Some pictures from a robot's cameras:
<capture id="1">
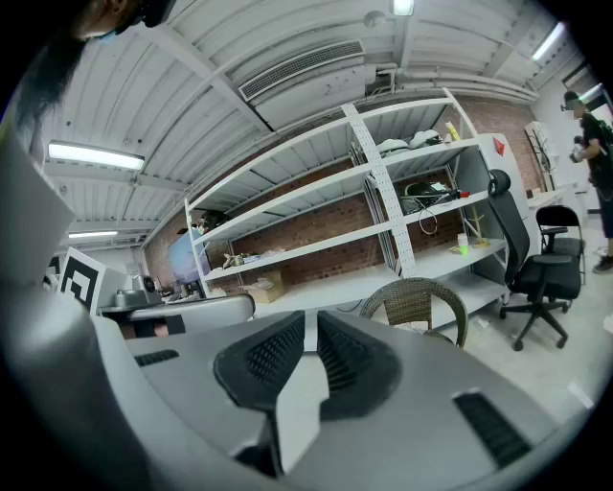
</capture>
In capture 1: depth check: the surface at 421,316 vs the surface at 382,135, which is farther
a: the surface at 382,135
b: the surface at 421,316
a: the surface at 382,135

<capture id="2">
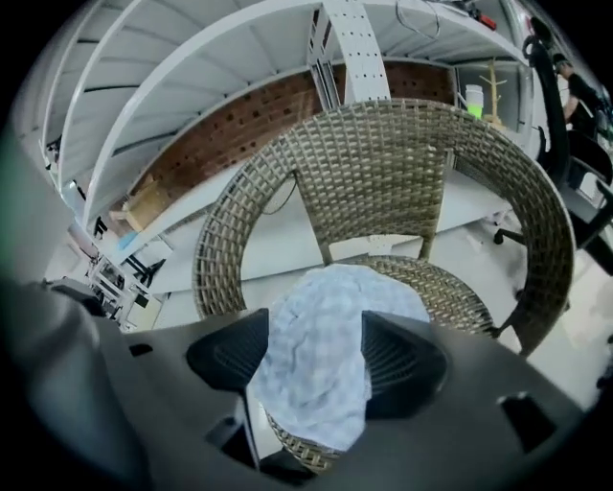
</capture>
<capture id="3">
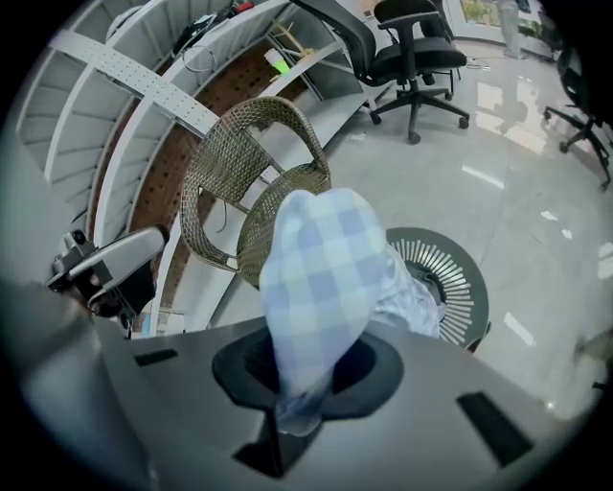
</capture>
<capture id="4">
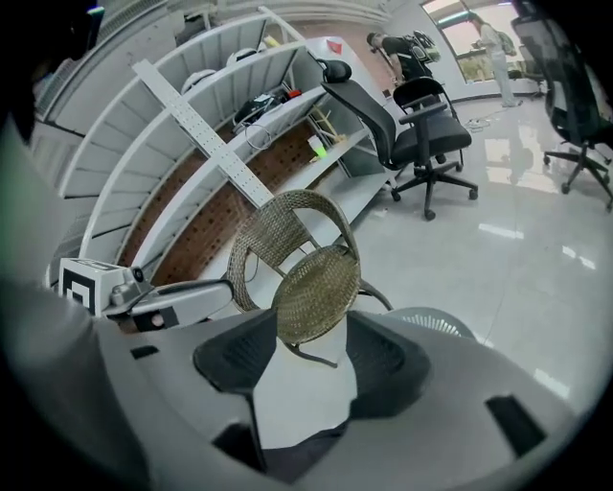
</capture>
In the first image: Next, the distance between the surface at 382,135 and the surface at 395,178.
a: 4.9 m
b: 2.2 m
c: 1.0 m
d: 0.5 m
d: 0.5 m

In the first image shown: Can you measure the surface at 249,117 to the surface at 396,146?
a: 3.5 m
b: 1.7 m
b: 1.7 m

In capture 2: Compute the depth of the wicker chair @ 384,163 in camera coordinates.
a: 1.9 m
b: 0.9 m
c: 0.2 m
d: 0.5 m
c: 0.2 m

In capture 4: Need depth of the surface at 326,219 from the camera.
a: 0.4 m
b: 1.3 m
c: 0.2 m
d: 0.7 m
b: 1.3 m

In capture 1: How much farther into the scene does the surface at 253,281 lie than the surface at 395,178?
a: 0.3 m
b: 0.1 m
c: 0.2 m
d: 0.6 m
d: 0.6 m

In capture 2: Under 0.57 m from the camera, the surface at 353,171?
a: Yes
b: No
a: Yes

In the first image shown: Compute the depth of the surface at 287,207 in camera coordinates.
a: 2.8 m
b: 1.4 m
b: 1.4 m

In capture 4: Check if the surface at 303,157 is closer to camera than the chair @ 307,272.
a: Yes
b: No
b: No

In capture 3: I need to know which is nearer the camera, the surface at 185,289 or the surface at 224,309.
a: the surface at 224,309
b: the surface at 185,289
a: the surface at 224,309

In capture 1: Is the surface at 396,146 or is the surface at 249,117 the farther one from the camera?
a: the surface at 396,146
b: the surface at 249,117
b: the surface at 249,117

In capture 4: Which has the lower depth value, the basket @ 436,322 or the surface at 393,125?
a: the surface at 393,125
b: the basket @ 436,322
b: the basket @ 436,322

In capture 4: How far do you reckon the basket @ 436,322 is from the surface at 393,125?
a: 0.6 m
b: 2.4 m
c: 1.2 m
c: 1.2 m

